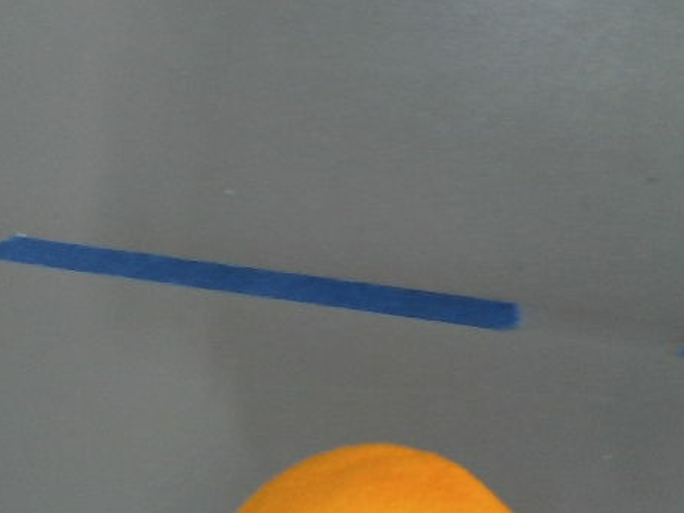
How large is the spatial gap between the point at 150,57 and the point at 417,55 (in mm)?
98

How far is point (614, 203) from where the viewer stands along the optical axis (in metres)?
0.241

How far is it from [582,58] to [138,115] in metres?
0.160

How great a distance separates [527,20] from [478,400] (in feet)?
0.436

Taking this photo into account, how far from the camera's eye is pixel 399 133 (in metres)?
0.249

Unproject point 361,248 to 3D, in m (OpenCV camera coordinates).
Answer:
(0.007, -0.003, 0.248)

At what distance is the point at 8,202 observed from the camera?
10.23 inches

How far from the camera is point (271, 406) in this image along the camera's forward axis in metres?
0.247

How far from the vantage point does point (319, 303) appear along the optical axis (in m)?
0.248

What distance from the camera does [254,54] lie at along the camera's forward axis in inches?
10.06

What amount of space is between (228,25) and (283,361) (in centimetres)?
12.4

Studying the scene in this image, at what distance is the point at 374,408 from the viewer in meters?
0.244

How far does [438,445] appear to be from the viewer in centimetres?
24.1

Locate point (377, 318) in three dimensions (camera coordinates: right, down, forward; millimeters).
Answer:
(12, 21, 246)

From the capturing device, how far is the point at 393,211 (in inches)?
9.75

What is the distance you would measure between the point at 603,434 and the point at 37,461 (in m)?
0.197

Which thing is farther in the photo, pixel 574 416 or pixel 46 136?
pixel 46 136

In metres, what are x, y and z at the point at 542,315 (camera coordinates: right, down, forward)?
(0.068, 0.020, 0.241)

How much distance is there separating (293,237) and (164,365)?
6.5cm
